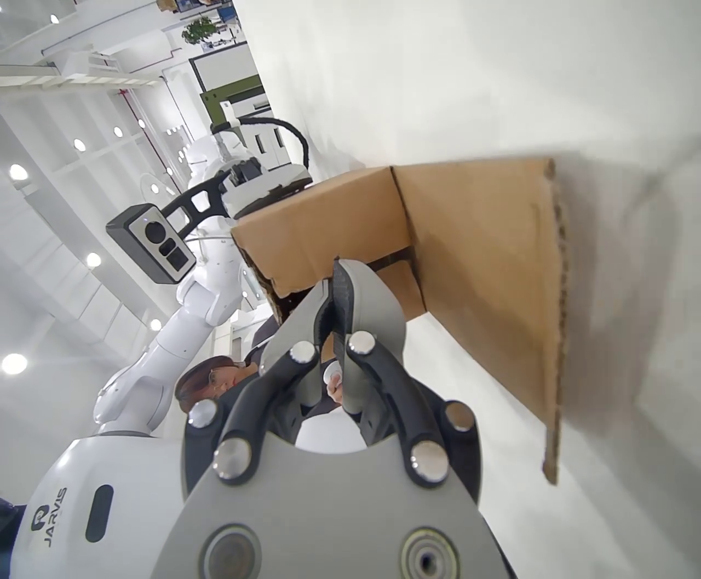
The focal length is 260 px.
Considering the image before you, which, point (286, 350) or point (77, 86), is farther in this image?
point (77, 86)

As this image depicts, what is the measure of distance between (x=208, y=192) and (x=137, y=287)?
5862mm

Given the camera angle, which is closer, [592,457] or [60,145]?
[592,457]

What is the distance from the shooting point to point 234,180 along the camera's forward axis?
245 millimetres

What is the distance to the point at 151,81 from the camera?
5.259 m

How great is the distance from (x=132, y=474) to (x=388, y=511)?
20.02 inches

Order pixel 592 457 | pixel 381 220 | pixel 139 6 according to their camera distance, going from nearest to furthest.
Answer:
pixel 592 457, pixel 381 220, pixel 139 6

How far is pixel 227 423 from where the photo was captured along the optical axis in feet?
0.213

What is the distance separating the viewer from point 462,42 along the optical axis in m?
0.054

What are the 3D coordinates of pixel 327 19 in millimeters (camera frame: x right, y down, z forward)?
(-5, -119, 113)

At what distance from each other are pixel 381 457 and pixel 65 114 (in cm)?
693.9

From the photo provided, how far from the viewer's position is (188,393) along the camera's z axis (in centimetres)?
79.6

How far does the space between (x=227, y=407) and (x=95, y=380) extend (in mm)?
5513

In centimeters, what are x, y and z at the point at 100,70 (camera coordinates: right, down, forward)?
(-416.2, -364.8, 415.4)

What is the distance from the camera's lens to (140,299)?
4.985 metres

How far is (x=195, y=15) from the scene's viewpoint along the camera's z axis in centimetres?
368.0

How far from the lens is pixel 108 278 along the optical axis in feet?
15.045

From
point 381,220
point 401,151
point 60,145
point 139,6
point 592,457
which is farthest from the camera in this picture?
point 60,145

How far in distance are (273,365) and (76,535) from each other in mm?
477

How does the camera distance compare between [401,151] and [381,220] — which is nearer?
[401,151]

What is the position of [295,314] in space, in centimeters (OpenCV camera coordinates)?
(-1.7, 1.4, 10.3)

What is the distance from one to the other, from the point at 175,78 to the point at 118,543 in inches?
298.72

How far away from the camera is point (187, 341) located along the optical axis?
1.816ft
